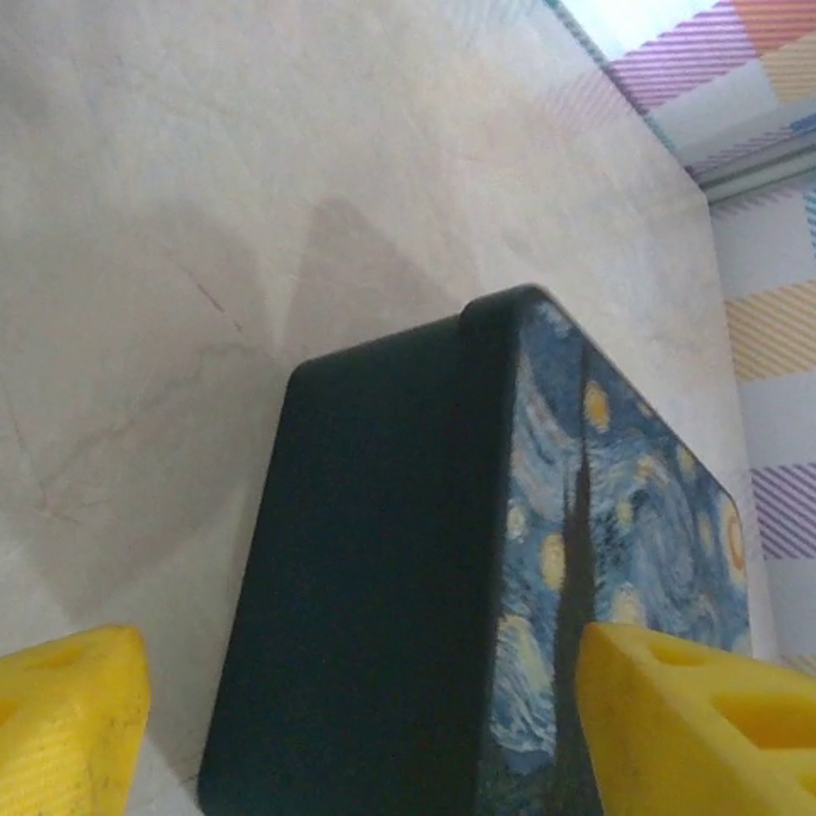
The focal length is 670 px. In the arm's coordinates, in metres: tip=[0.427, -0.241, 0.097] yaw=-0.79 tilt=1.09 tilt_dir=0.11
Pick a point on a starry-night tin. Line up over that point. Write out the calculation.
Starry-night tin: at (383, 561)
Going straight down, the gripper lands at: (93, 653)
Offset right in the image ≈ 0.036 m
Offset up in the image ≈ 0.018 m
Image right, in the arm's axes = (cos(yaw), sin(yaw)) = (cos(-0.79), sin(-0.79)) = (0.704, -0.710)
Image up, in the arm's axes = (-sin(yaw), cos(yaw)) = (0.710, 0.704)
Move = offset right × image right + offset up × image up = 0.036 × (0.704, -0.710) + 0.018 × (0.710, 0.704) = (0.038, -0.013) m
Target = tip + move = (0.427, -0.241) + (0.038, -0.013) = (0.465, -0.254) m
Length of the move = √(0.038² + (-0.013)²) = 0.040 m
Lined up already (within 0.02 m)? 0.040 ≥ 0.02, so no
